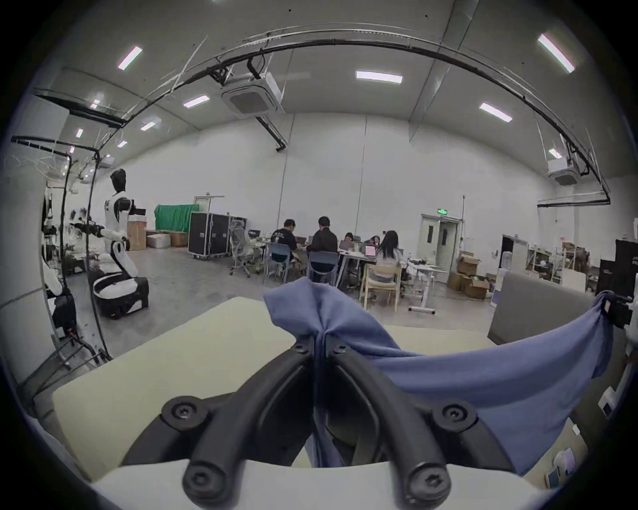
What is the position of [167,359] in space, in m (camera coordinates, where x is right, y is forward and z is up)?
(-0.631, 0.537, -0.431)

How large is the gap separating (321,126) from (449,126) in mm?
4612

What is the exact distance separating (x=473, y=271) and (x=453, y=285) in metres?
0.846

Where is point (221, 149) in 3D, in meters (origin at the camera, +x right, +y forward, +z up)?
(-3.962, 6.232, 4.314)

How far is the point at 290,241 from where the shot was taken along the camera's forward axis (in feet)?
10.938

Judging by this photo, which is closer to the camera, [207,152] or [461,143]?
[461,143]

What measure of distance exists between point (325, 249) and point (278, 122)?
5.904m

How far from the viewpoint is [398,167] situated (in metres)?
5.347

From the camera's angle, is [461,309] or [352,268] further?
[352,268]

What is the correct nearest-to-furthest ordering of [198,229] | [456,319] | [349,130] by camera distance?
1. [456,319]
2. [198,229]
3. [349,130]

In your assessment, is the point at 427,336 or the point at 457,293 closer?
the point at 427,336

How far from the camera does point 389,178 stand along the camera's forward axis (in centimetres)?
543.9

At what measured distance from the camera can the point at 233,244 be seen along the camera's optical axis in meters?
3.512

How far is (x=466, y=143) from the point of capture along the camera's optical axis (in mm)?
4739

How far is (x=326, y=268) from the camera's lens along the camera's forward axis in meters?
3.029

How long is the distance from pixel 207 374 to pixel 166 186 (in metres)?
10.206

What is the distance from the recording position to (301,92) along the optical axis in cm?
445.7

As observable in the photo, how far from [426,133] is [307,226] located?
5441 mm

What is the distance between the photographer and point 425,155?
5.132m

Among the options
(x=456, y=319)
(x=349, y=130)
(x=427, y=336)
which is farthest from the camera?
(x=349, y=130)

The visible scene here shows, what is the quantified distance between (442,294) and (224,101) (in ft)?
21.206

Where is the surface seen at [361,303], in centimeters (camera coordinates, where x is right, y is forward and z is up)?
(70.4, 305.8, -80.8)

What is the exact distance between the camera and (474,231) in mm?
5103
